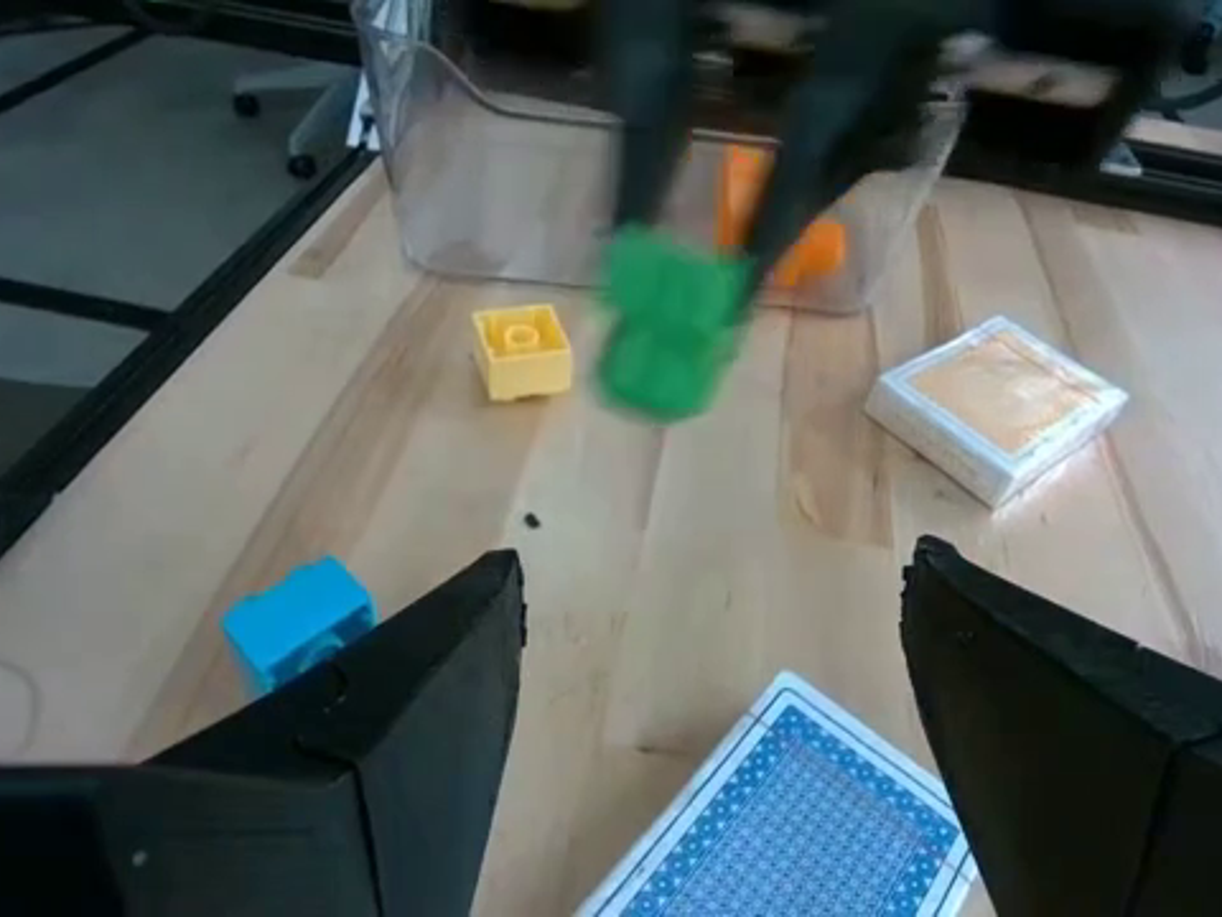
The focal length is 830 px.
If the image were cropped to keep only x >= width / 2, would the small blue plastic brick at [291, 625] be cut out?
[A] yes
[B] no
A
For a grab at the centre of this view, which way should the robot correct to get the small blue plastic brick at [291, 625], left or right?
[A] left
[B] right
A
Suppose one were moved onto the camera's line of sight to the other, both keeping their distances. Which of the small blue plastic brick at [291, 625] or the small yellow brick at [525, 352] would do the blocking?
[A] the small blue plastic brick
[B] the small yellow brick
A
